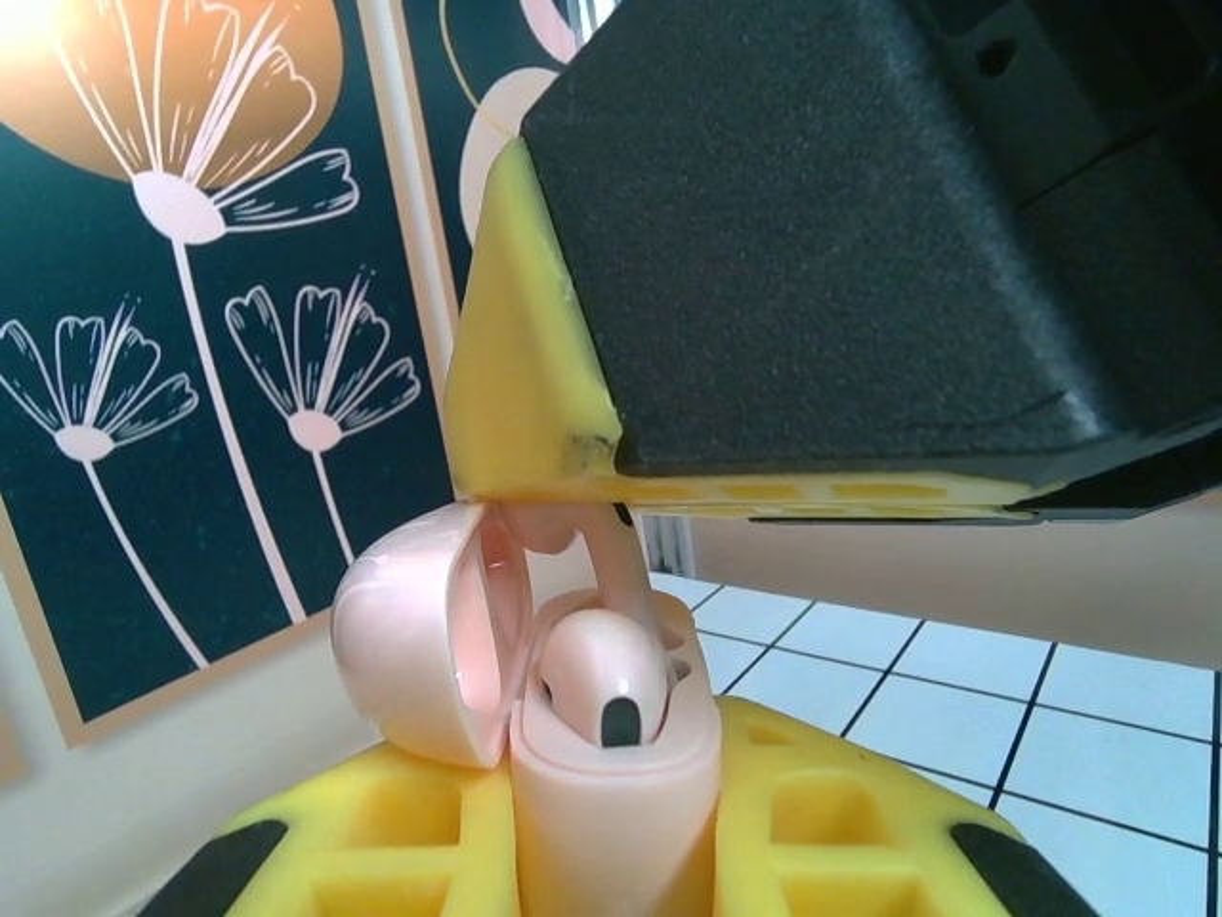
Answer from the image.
Judging by the image, how wide do you think the seated earbud at (x=604, y=669) is in inches?

0.5 inches.

How broad is the lid in inches?

0.8 inches.

